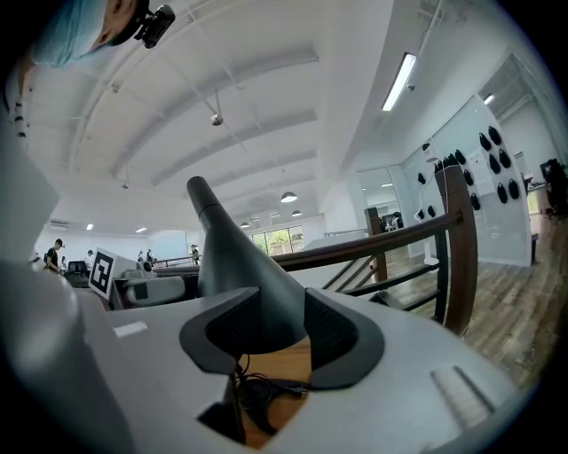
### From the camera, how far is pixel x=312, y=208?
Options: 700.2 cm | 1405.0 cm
700.2 cm

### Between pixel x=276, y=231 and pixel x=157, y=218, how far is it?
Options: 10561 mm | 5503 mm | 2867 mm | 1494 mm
5503 mm

